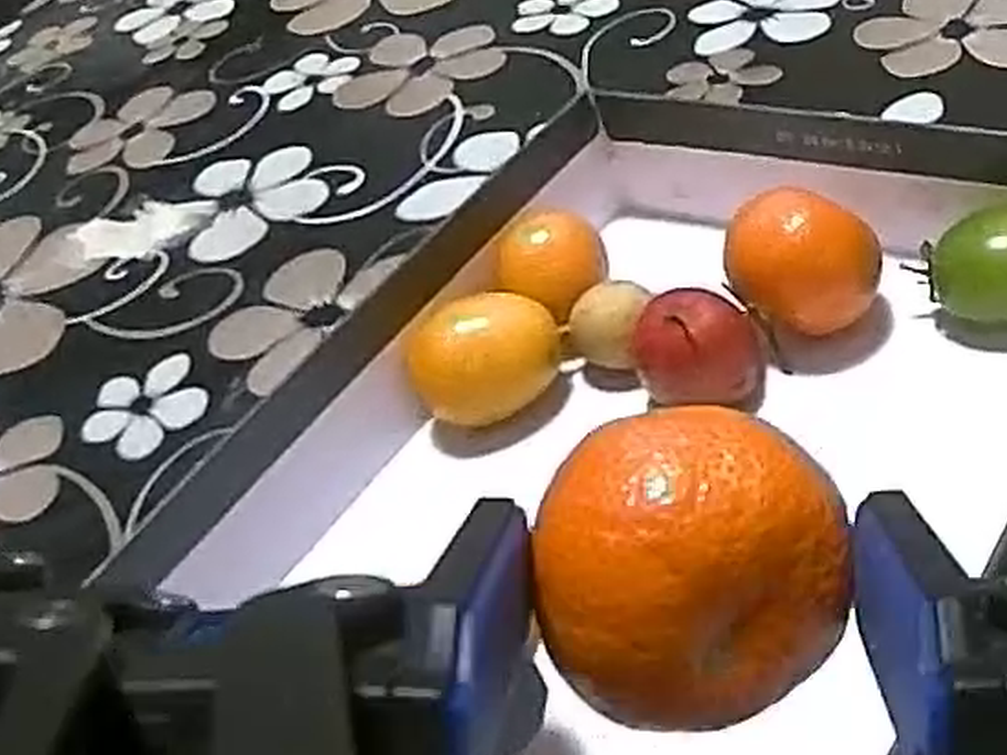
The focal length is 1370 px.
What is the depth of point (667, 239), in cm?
40.0
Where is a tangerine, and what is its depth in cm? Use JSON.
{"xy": [692, 590], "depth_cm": 13.4}
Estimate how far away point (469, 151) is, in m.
0.474
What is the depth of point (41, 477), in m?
0.371
